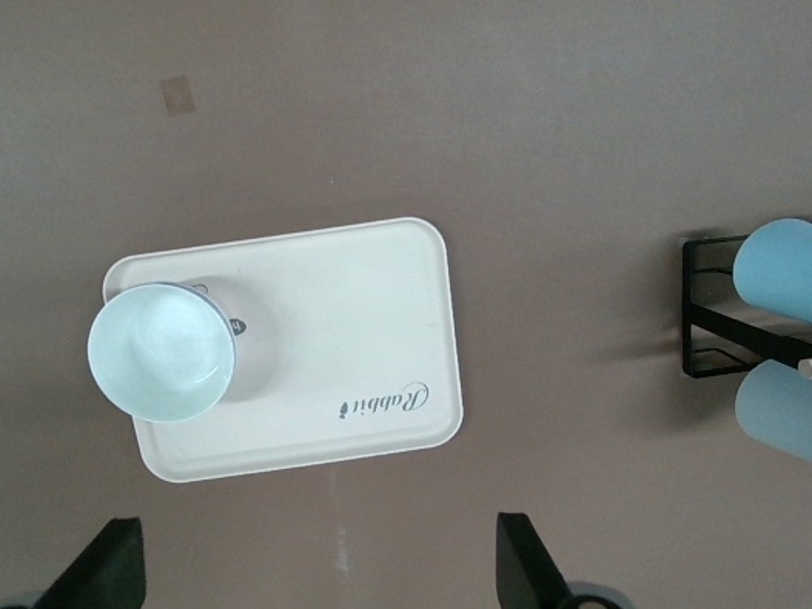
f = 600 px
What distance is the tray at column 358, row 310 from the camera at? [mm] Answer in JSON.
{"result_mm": 545}
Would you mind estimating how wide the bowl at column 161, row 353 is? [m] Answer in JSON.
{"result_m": 0.119}
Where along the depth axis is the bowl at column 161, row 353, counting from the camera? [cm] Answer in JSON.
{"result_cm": 53.0}
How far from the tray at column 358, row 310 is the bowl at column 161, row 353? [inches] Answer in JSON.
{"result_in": 7.1}
